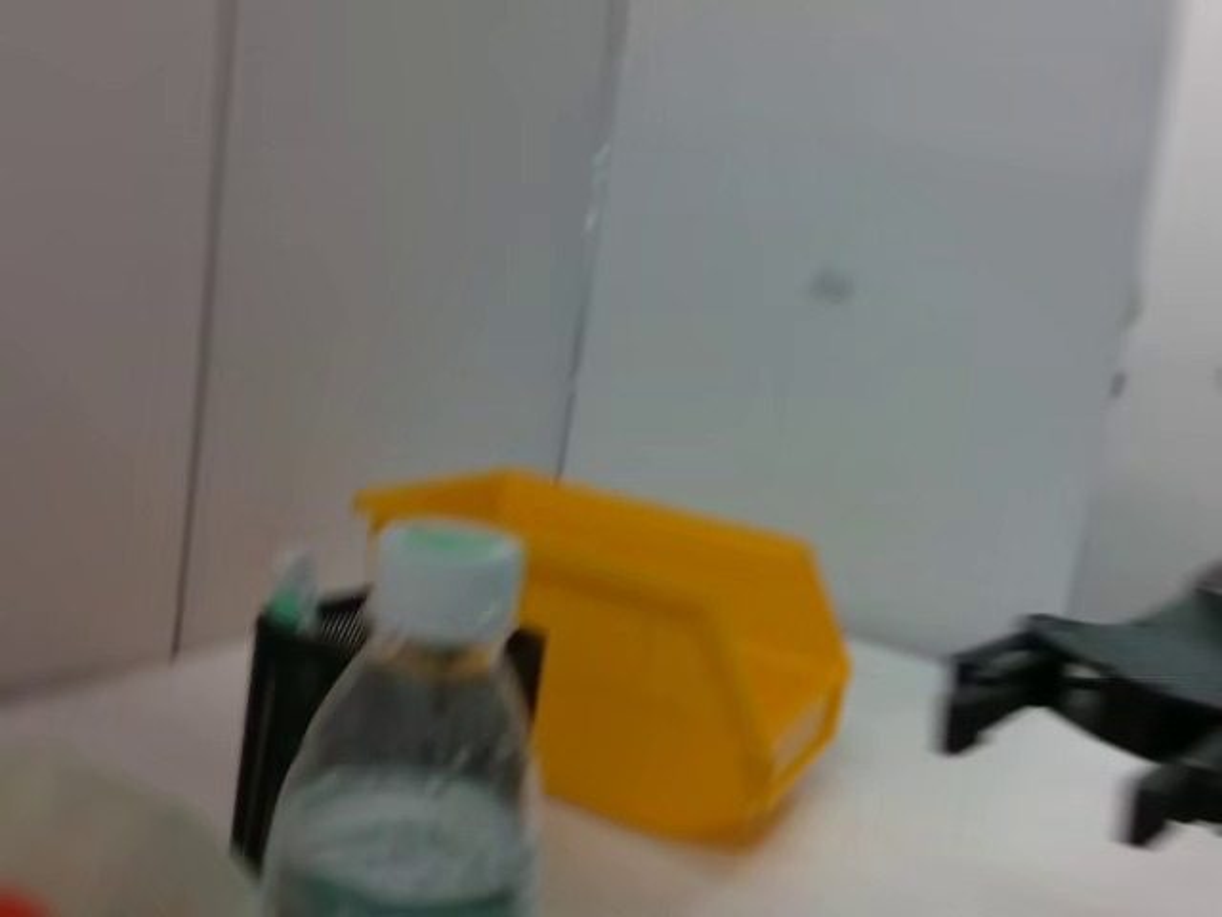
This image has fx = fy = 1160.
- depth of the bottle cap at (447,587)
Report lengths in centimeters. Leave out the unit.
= 23.5
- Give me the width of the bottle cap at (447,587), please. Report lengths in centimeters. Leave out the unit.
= 3.0
